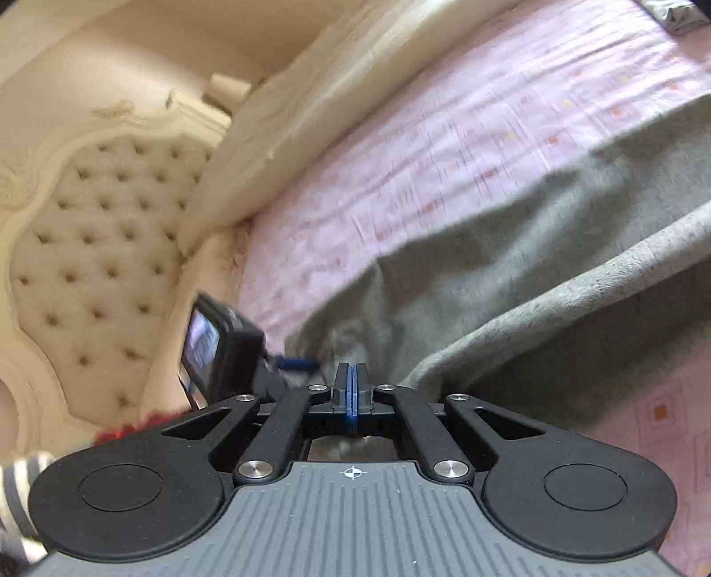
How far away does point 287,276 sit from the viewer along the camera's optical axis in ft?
1.991

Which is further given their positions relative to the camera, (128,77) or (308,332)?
(128,77)

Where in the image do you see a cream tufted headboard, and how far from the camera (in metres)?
(102,249), 0.920 metres

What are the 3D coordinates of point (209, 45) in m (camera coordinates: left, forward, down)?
(1.036, 1.725, -1.828)

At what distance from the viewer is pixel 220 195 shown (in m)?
0.896

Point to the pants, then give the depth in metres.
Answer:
[511,284], 0.236 metres

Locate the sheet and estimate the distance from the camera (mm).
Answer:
[445, 147], 390 mm

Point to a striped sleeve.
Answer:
[18,497]

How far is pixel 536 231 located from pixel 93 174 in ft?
4.707

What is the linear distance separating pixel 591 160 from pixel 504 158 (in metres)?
0.119

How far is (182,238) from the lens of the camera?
103.3 cm

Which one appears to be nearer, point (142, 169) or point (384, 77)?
point (384, 77)

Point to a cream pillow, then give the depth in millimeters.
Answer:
(311,111), 671 millimeters

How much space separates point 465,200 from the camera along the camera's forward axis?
333mm

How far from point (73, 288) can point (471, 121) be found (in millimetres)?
1180

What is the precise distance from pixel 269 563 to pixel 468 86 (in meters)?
0.533

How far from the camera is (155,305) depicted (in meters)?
1.011

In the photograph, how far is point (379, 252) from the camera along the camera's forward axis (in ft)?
1.375

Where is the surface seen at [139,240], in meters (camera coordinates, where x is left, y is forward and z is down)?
(0.792, 1.035, -0.208)

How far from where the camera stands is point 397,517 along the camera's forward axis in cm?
4.5

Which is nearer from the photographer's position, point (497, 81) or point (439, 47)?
point (497, 81)

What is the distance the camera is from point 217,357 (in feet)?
0.645
